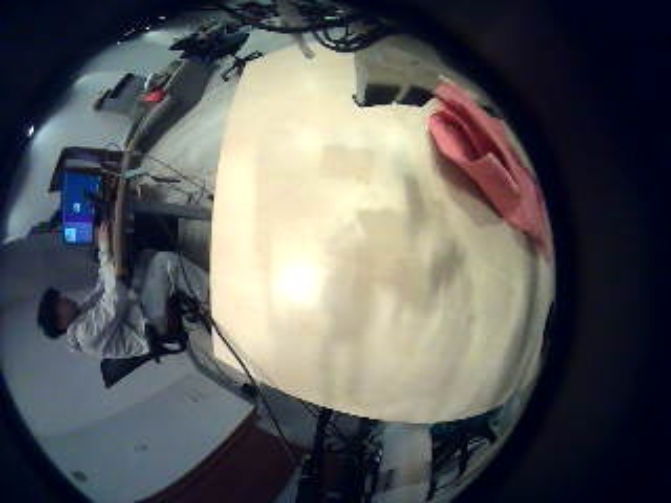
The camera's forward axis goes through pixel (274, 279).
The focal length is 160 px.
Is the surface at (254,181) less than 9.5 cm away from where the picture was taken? No.
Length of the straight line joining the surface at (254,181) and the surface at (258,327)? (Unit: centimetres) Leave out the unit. 22.5
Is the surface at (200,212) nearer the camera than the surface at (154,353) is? No.
